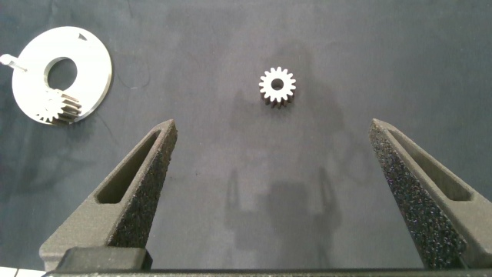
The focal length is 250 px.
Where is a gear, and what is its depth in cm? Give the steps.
Location: (277, 88)
Opposite edges: (277, 68), (277, 105)
Apparent span = 105 - 68 = 37 px
True span: about 4.2 cm
Depth = focal length * true span / apparent span = 250 * 4.2 / 37 = 28.4 cm
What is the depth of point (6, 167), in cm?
33.0
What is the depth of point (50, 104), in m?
0.303
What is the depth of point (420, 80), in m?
0.294
